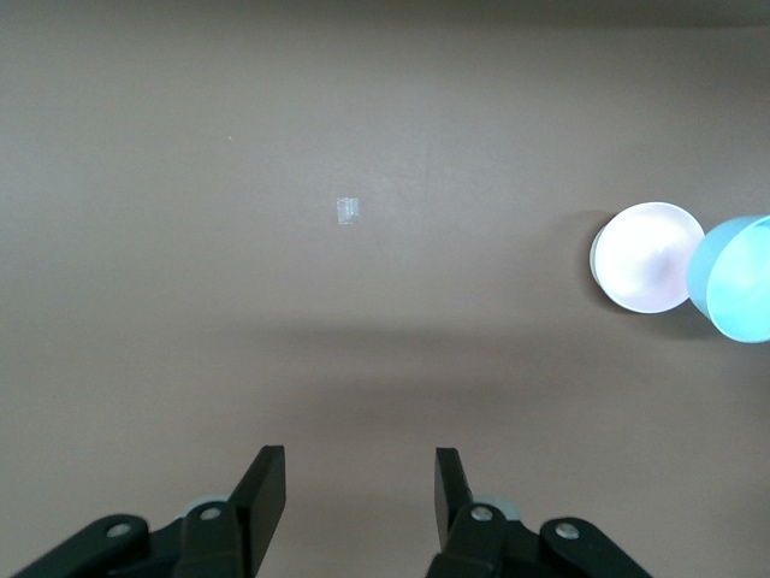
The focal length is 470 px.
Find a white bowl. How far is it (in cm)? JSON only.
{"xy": [643, 249], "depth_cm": 53.1}
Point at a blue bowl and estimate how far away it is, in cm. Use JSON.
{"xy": [728, 271], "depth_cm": 47.4}
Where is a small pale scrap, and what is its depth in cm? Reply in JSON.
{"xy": [345, 205], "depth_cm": 54.6}
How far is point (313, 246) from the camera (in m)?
0.55
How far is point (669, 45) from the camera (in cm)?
52.3
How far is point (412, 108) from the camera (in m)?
0.54
